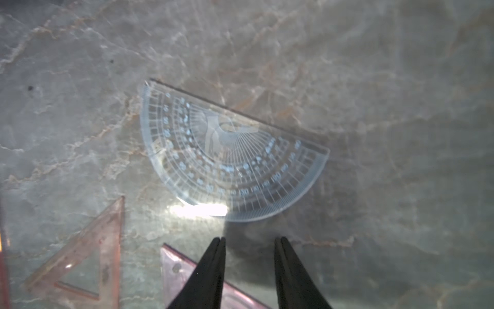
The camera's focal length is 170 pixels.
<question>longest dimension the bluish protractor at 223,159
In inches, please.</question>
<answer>4.0 inches.</answer>
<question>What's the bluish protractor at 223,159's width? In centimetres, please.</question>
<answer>5.4 centimetres.</answer>
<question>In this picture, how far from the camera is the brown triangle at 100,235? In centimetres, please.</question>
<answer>11.7 centimetres.</answer>
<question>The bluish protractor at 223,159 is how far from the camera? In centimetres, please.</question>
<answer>9.9 centimetres.</answer>
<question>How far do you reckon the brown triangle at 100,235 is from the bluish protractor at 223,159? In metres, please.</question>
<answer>0.100 metres.</answer>
